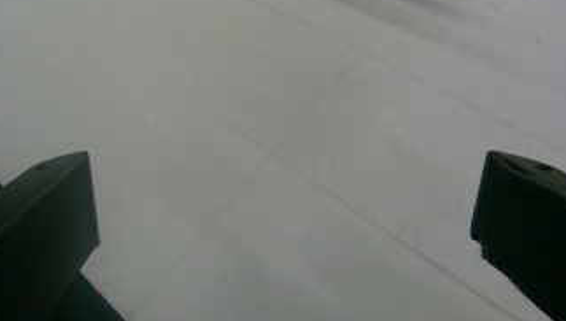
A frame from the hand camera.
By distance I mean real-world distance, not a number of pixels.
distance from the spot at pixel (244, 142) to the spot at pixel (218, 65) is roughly six centimetres
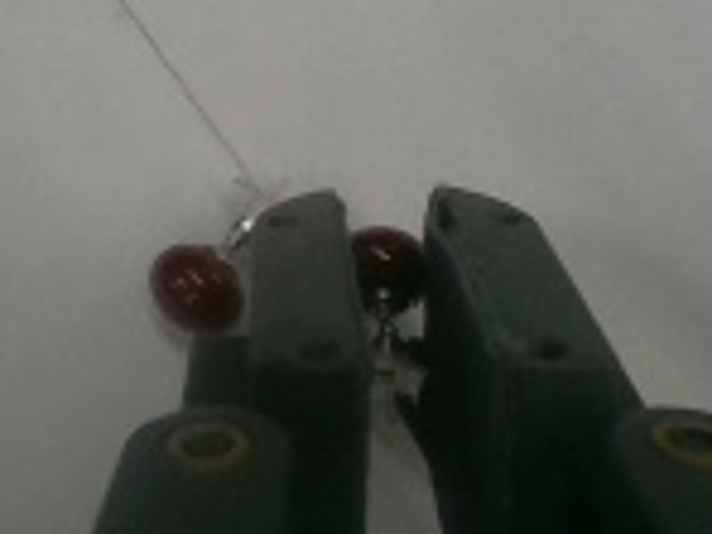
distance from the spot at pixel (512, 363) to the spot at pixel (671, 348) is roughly five centimetres
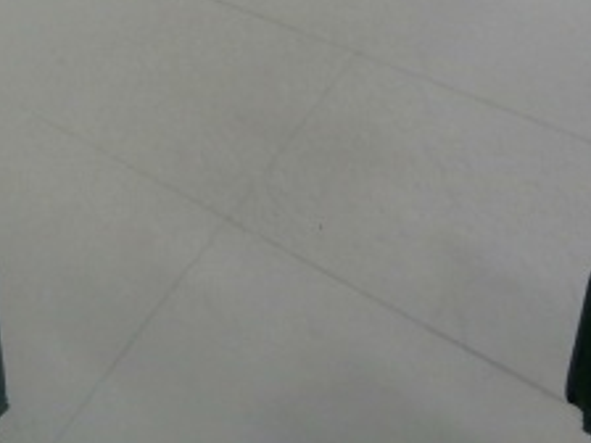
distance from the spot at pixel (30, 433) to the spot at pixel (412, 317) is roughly twelve centimetres
